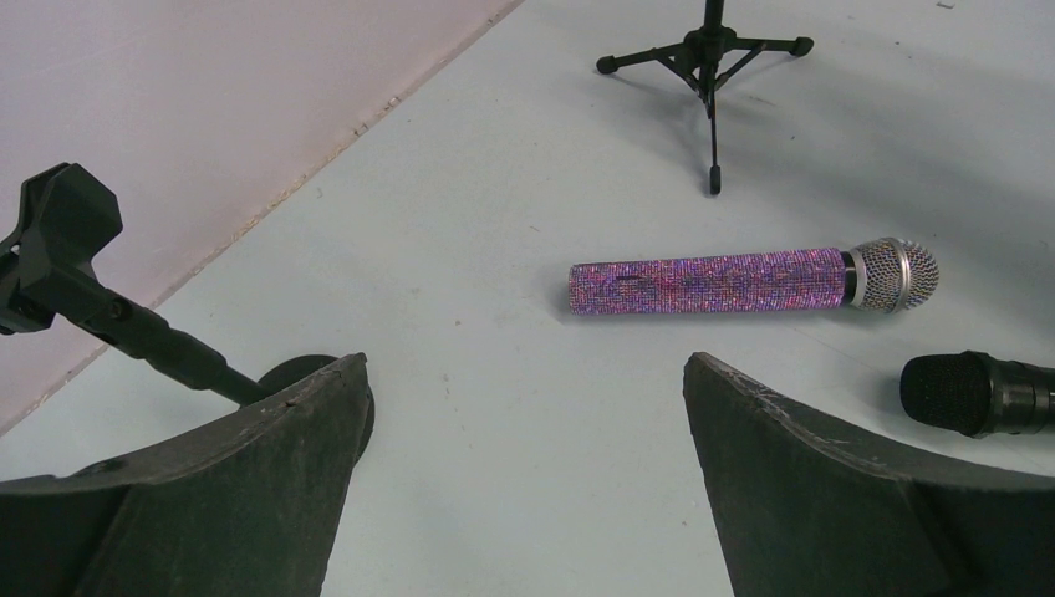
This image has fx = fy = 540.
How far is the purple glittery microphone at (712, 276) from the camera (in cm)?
34.5
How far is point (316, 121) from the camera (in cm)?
54.7
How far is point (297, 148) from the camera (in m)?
0.546
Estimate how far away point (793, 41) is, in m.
0.491
